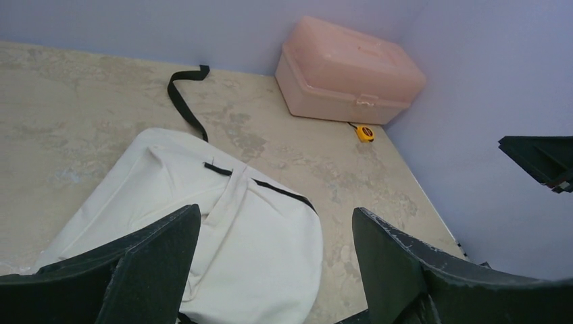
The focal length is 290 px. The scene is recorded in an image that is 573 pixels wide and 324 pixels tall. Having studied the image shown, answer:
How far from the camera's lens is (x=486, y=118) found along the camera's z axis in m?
0.792

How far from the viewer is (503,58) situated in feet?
2.466

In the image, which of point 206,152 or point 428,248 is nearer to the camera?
point 428,248

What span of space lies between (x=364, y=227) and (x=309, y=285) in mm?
361

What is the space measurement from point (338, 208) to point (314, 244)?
0.731 ft

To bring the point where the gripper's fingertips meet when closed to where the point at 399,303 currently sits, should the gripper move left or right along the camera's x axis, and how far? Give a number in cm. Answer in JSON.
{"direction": "right", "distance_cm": 4.0}

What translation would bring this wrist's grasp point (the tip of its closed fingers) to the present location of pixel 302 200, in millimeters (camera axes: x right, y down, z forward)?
(31, 49, 424)

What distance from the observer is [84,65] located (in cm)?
64.1

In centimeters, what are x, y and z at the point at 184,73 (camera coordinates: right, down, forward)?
(-27.1, -23.0, 74.7)

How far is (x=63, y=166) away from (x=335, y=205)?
55.5 cm

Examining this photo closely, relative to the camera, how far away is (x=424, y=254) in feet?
0.280

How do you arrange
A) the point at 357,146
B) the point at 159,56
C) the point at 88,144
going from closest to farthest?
1. the point at 88,144
2. the point at 159,56
3. the point at 357,146

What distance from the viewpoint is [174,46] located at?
74.1cm

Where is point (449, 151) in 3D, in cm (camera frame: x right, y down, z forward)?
(48.6, -3.6, 88.6)

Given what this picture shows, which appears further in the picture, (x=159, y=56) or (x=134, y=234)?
(x=159, y=56)

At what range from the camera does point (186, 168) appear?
47.7cm

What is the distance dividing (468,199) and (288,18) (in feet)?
2.393

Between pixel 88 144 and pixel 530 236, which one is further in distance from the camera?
pixel 530 236

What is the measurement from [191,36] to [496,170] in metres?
0.881

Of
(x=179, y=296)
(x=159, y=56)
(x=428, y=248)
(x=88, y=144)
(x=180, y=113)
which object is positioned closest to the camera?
(x=428, y=248)

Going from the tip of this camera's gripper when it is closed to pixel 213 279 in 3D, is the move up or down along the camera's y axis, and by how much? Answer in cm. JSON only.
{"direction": "down", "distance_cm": 13.7}

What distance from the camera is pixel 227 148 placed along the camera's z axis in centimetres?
67.3

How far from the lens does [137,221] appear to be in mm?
395

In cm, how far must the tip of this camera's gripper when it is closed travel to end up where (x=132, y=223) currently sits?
32.4

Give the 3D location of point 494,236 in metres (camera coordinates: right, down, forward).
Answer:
(0.563, 0.202, 0.795)

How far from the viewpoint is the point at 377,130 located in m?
1.005

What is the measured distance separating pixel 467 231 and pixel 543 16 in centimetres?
57.8
